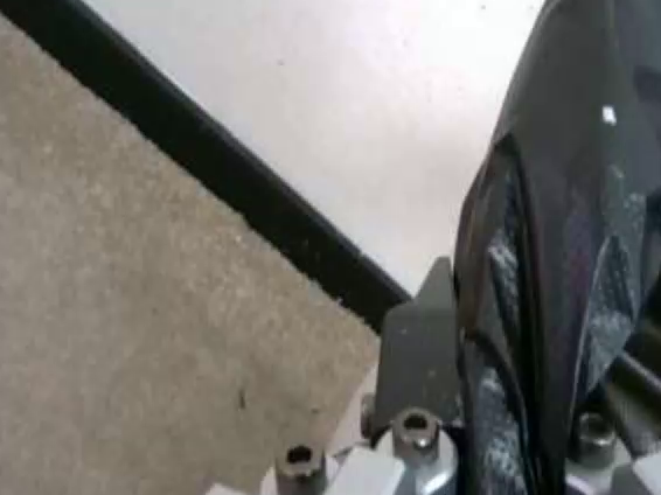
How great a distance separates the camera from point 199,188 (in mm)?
569

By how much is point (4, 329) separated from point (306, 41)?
277 mm

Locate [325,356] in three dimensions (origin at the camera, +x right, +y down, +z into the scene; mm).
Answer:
(-3, 81, 565)

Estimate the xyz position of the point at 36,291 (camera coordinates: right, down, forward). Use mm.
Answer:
(-207, 25, 444)

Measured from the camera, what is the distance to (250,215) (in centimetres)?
57.8

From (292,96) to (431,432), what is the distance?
44.8cm

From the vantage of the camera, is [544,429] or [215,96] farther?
[215,96]

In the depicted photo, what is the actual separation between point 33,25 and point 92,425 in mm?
271

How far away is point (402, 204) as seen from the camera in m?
0.557

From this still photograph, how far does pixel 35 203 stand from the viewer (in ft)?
1.554

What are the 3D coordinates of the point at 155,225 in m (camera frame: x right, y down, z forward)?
(-0.147, -0.013, 0.525)

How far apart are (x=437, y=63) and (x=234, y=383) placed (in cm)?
26.7

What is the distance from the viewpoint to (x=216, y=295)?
20.74 inches

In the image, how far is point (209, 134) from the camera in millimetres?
552

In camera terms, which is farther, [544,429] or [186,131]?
[186,131]

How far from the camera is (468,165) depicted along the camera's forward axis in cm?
52.2

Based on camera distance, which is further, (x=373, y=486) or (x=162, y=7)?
(x=162, y=7)

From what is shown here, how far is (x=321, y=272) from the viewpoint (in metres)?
0.593

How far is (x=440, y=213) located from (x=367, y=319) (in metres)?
0.120

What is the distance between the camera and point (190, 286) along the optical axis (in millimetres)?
516

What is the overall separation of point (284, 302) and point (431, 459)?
472 millimetres
